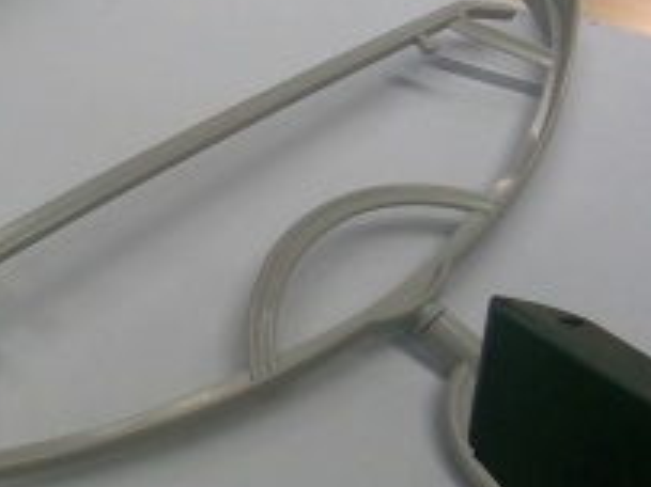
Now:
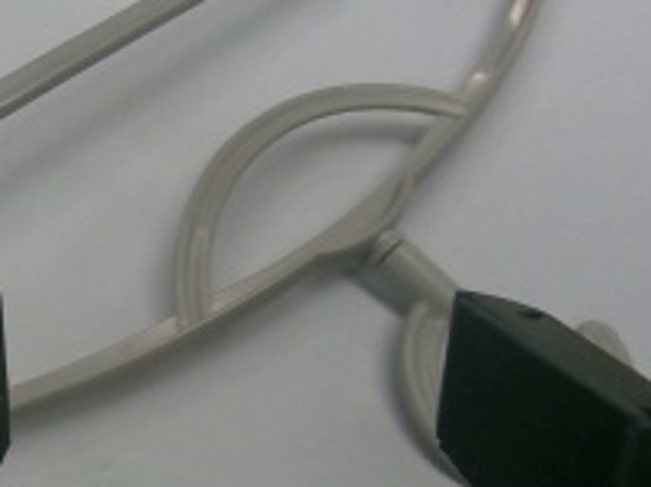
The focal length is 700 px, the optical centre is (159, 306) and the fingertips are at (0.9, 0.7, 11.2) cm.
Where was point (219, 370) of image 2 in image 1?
[285, 418]
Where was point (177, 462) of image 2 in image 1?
out of view
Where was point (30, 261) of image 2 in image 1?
[118, 326]
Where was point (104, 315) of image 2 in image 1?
[182, 370]
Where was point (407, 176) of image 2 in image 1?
[445, 260]
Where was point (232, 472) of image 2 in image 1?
out of view
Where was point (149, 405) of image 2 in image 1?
[222, 446]
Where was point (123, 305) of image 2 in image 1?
[197, 365]
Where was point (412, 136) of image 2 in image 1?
[447, 229]
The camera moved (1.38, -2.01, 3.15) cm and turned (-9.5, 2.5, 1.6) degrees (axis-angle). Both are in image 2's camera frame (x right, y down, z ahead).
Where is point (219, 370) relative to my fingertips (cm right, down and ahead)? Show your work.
In image 1: (285, 418)
Lens distortion: small
With the camera's turn undone = (285, 418) rotated by (9.5, -2.5, -1.6) degrees = (254, 298)
Parallax in y = 298 - 370 = -72 px
Pixels from centre = 298 - 306 = -8 px
Depth = (focal length * move down - pixels from centre * move ahead) / parallax = (700 * (-2.01) - (-8) * 3.15) / (-72) = (-1407 - (-25.2)) / (-72) = -1381.8 / (-72) = 19.2 cm
Right of the camera = (x - centre x) * depth / focal length = (219 - 159) * 19.2 / 700 = 1.6 cm
Down from the camera = (y - centre y) * depth / focal length = (370 - 306) * 19.2 / 700 = 1.8 cm
Offset = (right, down, depth) - fingertips = (1.6, 1.8, 19.2) - (0.9, 0.7, 11.2) = (0.7, 1.1, 8.0) cm
Is that point where the fingertips would close? no
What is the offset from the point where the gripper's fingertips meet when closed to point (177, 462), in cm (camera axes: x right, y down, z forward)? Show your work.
In image 1: out of view, so can't triangulate
Depth ≈ 18.3 cm
Right of the camera = (x - centre x) * depth / focal length = (177 - 159) * 18.3 / 700 = 0.5 cm
Down from the camera = (y - centre y) * depth / focal length = (462 - 306) * 18.3 / 700 = 4.1 cm
Offset = (right, down, depth) - fingertips = (0.5, 4.1, 18.3) - (0.9, 0.7, 11.2) = (-0.4, 3.4, 7.1) cm
Is that point where the fingertips would close? no
